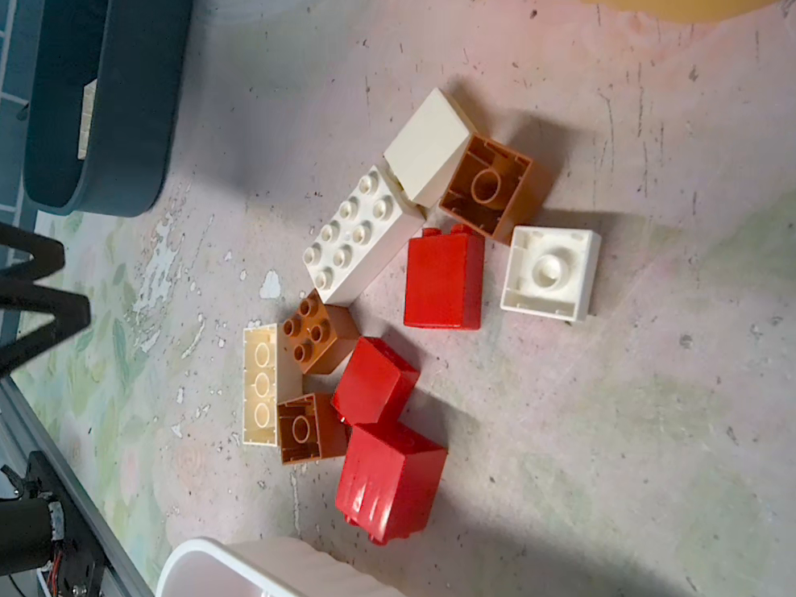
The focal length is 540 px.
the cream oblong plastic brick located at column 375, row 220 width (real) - 0.037 m.
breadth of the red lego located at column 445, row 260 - 0.034 m.
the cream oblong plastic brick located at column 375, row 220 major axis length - 0.065 m.
